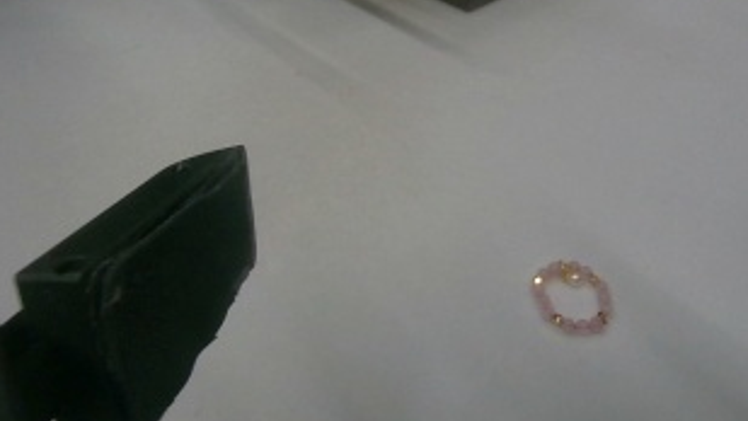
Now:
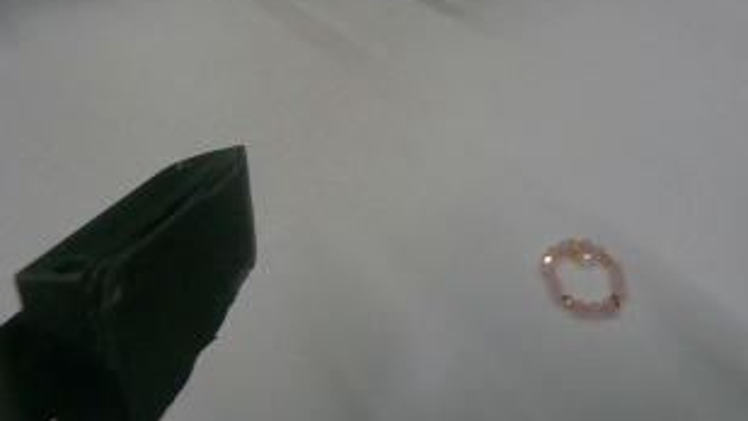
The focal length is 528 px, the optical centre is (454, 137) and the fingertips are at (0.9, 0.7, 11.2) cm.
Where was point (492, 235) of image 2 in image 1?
[484, 258]
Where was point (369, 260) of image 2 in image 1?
[364, 280]
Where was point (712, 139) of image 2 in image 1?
[698, 161]
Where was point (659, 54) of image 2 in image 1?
[644, 83]
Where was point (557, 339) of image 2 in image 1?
[547, 356]
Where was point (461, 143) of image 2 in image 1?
[454, 171]
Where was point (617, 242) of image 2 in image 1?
[604, 262]
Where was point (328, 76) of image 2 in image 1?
[326, 110]
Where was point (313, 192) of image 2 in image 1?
[310, 218]
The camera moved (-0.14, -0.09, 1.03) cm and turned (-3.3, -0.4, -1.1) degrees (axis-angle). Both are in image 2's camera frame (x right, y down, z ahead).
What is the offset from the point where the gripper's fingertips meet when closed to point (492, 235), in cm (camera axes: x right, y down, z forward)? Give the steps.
Match in image 1: (484, 258)
Lens distortion: small
With the camera's turn undone = (484, 258) rotated by (3.3, 0.4, 1.1) degrees = (485, 227)
Parallax in y = 227 - 235 = -8 px, too small to triangulate
Estimated depth ≈ 17.9 cm
Right of the camera = (x - centre x) · depth / focal length = (492 - 454) · 17.9 / 528 = 1.3 cm
Down from the camera = (y - centre y) · depth / focal length = (235 - 137) · 17.9 / 528 = 3.3 cm
Offset = (right, down, depth) - fingertips = (1.3, 3.3, 17.9) - (0.9, 0.7, 11.2) = (0.4, 2.6, 6.7) cm
Is that point where the fingertips would close? no
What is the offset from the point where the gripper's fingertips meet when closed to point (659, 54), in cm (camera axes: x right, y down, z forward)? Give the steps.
Match in image 1: (644, 83)
Lens distortion: small
With the camera's turn undone = (644, 83) rotated by (3.3, 0.4, 1.1) degrees = (651, 56)
Parallax in x = 651 - 659 = -8 px, too small to triangulate
Estimated depth ≈ 26.2 cm
Right of the camera = (x - centre x) · depth / focal length = (659 - 454) · 26.2 / 528 = 10.2 cm
Down from the camera = (y - centre y) · depth / focal length = (54 - 137) · 26.2 / 528 = -4.1 cm
Offset = (right, down, depth) - fingertips = (10.2, -4.1, 26.2) - (0.9, 0.7, 11.2) = (9.3, -4.8, 15.0) cm
Is that point where the fingertips would close? no
